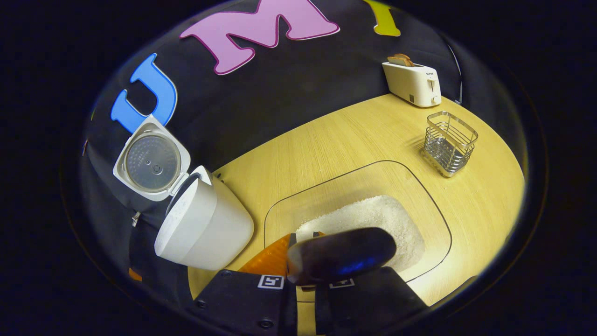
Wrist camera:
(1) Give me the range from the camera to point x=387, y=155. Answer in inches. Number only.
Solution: 12.5
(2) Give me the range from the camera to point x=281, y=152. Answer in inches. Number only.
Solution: 19.9
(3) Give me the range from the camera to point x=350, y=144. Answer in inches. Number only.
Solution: 15.6
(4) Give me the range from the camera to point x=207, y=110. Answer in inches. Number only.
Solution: 14.8
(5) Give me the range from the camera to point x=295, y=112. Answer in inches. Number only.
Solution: 18.9
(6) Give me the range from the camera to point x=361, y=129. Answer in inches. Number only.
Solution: 16.4
